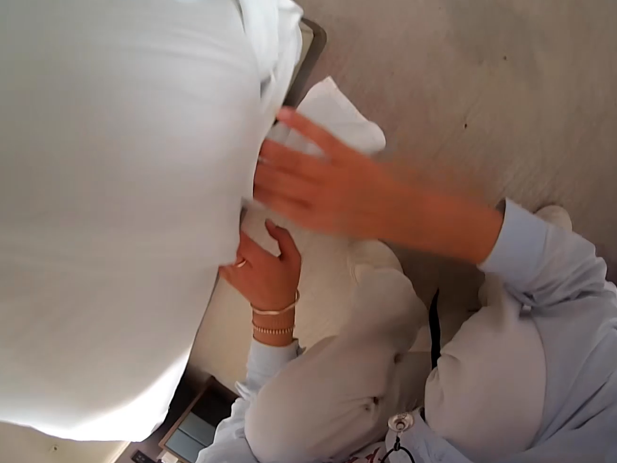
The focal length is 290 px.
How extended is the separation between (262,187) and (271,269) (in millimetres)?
116

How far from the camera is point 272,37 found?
0.154 metres

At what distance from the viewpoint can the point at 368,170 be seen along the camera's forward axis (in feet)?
0.711

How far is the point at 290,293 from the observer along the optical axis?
0.346m

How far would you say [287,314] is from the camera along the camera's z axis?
36.4 centimetres

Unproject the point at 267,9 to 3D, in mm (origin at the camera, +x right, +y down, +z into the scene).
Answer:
(-23, -137, 140)

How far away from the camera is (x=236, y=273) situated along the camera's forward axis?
11.97 inches

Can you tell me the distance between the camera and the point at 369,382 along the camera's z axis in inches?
12.54

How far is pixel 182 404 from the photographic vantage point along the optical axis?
117.4 cm

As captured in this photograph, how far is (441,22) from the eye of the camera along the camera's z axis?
1.060ft

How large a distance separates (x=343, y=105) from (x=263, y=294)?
0.215 m

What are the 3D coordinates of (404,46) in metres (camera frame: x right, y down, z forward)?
(0.157, -0.287, 0.370)

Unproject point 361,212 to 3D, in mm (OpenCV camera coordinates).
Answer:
(41, -14, 222)

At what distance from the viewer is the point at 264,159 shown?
0.686ft
